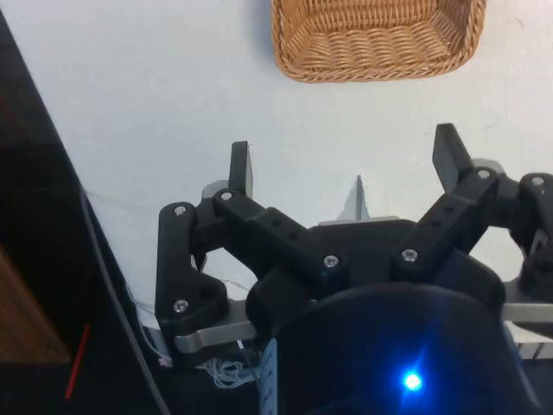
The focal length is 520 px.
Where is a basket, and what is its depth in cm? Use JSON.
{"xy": [329, 41], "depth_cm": 54.1}
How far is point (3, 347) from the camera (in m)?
1.191
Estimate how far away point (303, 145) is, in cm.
67.0
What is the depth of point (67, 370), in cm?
119.9
